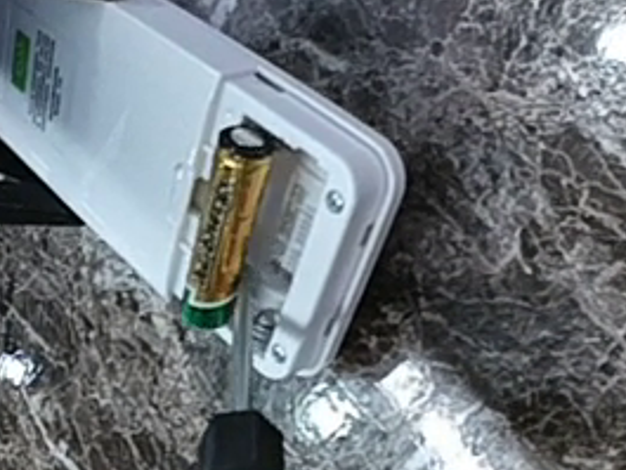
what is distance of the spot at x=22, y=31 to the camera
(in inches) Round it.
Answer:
About 7 in.
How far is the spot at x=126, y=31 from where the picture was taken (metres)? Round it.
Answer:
About 0.16 m.
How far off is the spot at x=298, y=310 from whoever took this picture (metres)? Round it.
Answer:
About 0.15 m.
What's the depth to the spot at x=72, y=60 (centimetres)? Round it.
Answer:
About 17 cm.
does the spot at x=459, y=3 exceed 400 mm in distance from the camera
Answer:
No.
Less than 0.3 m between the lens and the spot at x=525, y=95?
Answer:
Yes.
